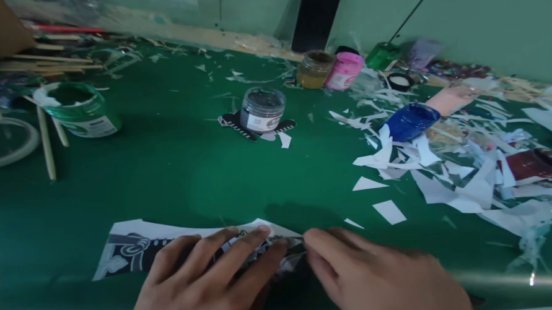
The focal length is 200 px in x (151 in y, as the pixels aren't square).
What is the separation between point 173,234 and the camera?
0.536 ft

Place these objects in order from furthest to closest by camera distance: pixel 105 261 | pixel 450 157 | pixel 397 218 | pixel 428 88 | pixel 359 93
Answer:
1. pixel 428 88
2. pixel 359 93
3. pixel 450 157
4. pixel 397 218
5. pixel 105 261

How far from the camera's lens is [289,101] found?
0.359 meters

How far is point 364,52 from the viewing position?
53.1 centimetres

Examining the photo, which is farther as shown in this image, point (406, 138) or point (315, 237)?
point (406, 138)

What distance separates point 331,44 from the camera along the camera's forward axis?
553 mm

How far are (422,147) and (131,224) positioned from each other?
38.4 cm

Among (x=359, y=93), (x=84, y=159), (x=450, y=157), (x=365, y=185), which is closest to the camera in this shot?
(x=84, y=159)

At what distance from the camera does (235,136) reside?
272 mm

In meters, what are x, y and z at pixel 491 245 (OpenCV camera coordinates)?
(0.247, 0.139, 0.235)

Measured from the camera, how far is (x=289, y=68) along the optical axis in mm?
432

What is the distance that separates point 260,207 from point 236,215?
0.028 m

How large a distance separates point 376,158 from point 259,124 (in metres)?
0.172

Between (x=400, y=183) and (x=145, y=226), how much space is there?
30.7cm

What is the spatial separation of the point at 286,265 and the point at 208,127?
235 millimetres

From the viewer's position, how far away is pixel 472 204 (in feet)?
0.848

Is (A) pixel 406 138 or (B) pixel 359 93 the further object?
(B) pixel 359 93

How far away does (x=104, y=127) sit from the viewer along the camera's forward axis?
21.7 cm

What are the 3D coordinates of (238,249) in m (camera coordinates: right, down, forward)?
(-0.029, 0.095, 0.136)

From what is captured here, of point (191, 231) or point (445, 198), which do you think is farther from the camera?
point (445, 198)

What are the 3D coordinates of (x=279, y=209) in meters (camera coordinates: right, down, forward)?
(0.003, 0.078, 0.208)

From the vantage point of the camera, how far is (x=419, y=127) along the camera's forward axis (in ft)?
1.053

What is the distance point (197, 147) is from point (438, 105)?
44.2 centimetres
